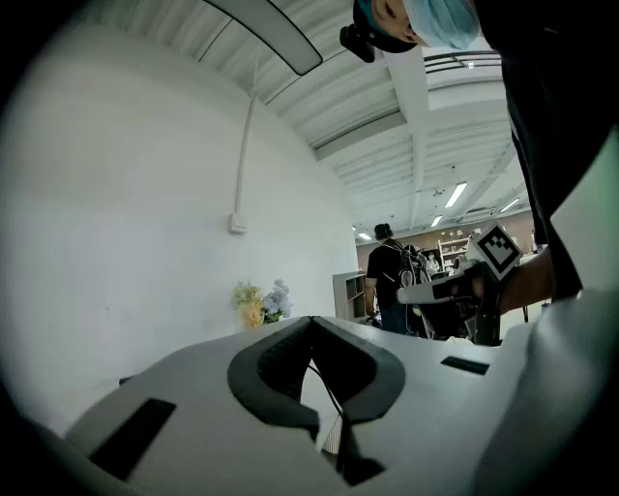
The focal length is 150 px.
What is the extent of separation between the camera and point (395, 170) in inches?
87.93

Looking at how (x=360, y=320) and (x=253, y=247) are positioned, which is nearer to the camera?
(x=253, y=247)

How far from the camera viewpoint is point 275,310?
56.7 cm

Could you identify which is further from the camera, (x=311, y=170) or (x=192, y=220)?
(x=311, y=170)

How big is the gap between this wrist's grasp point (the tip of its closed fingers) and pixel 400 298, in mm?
144

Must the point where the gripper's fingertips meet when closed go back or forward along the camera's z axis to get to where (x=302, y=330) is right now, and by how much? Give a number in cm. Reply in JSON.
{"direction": "back", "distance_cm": 1.9}

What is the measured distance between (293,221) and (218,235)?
1.988 ft

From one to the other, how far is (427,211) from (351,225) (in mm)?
3186

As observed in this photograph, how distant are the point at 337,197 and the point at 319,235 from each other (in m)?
0.994

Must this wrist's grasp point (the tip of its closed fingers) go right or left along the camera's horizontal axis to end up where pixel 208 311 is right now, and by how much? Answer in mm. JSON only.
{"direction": "left", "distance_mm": 445}

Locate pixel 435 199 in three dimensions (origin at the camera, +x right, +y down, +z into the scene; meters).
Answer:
(3.242, -1.238, 2.988)

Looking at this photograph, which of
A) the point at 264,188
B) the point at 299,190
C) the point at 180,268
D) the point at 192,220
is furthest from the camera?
the point at 299,190

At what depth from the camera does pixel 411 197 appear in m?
3.017

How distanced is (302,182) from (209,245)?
1.065 meters

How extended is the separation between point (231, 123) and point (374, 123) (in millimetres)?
1562

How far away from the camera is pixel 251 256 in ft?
2.518

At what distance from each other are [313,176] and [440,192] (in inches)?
126.60

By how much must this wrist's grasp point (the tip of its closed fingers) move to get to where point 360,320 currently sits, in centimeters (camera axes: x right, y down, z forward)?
(65.1, 91.3, 164.0)

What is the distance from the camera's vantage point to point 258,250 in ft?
2.663

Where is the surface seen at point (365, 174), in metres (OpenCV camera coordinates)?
(1.000, -1.316, 2.412)

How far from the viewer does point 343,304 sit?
55.52 inches

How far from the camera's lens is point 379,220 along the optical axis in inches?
170.82

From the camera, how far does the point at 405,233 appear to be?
5191mm

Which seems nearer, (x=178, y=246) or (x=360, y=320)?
(x=178, y=246)

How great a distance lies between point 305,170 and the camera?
1.471 metres

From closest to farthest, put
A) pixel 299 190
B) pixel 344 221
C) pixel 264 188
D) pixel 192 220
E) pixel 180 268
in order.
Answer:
pixel 180 268
pixel 192 220
pixel 264 188
pixel 299 190
pixel 344 221

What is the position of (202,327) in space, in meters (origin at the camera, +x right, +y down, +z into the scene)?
(-0.450, 0.340, 0.483)
